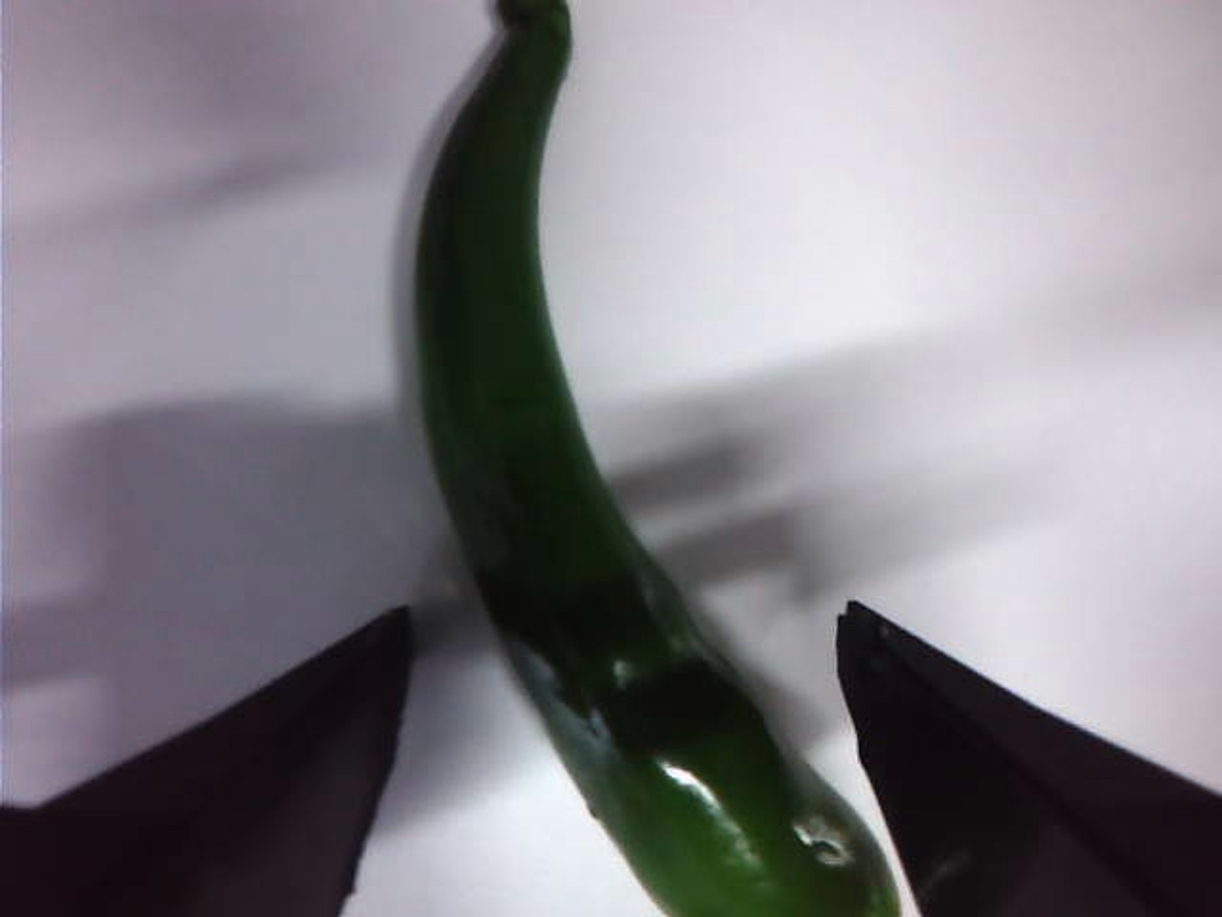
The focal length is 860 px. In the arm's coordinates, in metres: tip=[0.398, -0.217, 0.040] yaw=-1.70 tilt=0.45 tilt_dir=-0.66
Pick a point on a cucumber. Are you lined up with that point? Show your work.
Cucumber: at (571, 574)
Where the gripper would land: (625, 635)
Gap right in the picture ~ -0.010 m
Gap up in the picture ~ 0.011 m
Picture right, in the arm's axes = (cos(yaw), sin(yaw)) = (cos(-1.70), sin(-1.70)) = (-0.129, -0.992)
Picture up, in the arm's axes = (-sin(yaw), cos(yaw)) = (0.992, -0.129)
Move = gap right * picture right + gap up * picture up = -0.010 * (-0.129, -0.992) + 0.011 * (0.992, -0.129) = (0.012, 0.009) m
Goal = tip + move = (0.398, -0.217) + (0.012, 0.009) = (0.410, -0.208) m
Length of the move = sqrt(0.012**2 + 0.009**2) = 0.015 m
Lined up (within 0.02 m)? 0.015 < 0.02, so yes
